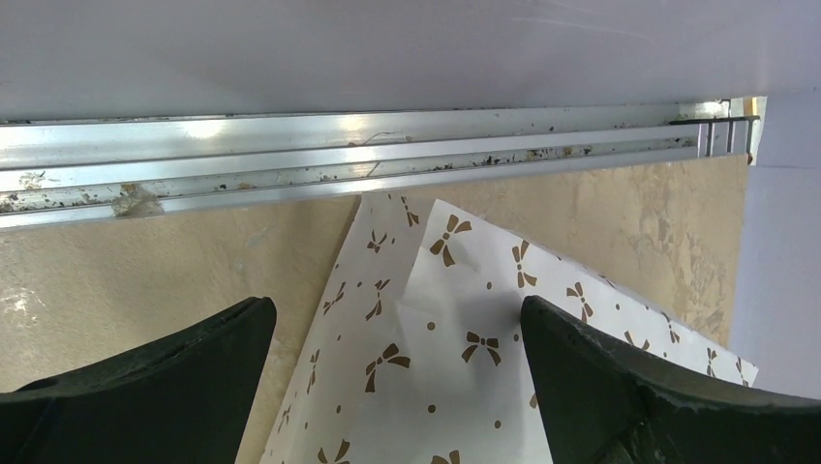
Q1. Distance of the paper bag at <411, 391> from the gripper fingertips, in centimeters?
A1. 3.2 cm

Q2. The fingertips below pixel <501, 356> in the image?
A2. no

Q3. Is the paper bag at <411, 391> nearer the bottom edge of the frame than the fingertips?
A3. yes

